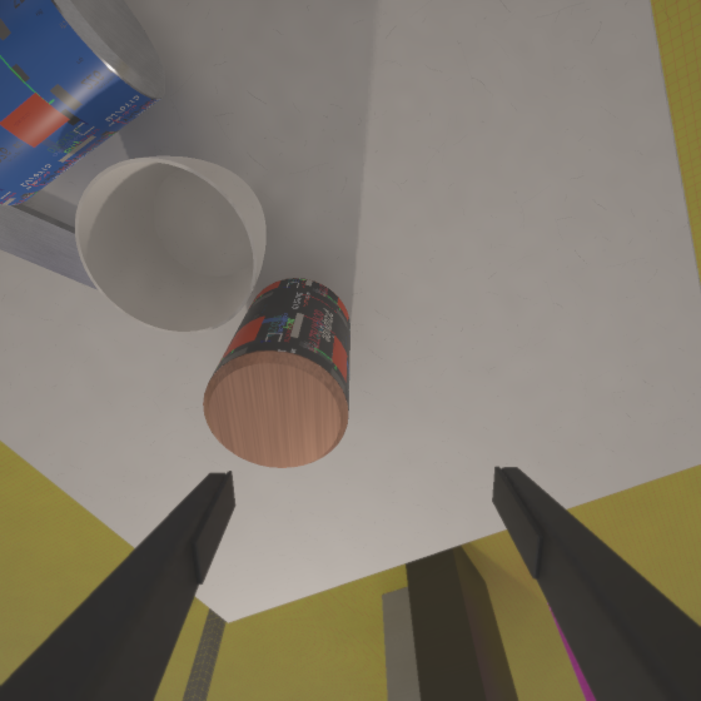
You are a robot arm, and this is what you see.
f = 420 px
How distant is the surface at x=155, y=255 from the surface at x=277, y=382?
roughly 13.4 centimetres

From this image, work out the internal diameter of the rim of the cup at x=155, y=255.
roughly 8.5 centimetres

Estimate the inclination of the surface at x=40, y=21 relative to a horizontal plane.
roughly 6 degrees

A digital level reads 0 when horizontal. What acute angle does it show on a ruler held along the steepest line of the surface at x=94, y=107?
roughly 55 degrees

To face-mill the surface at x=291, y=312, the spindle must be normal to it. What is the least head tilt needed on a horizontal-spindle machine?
roughly 0 degrees

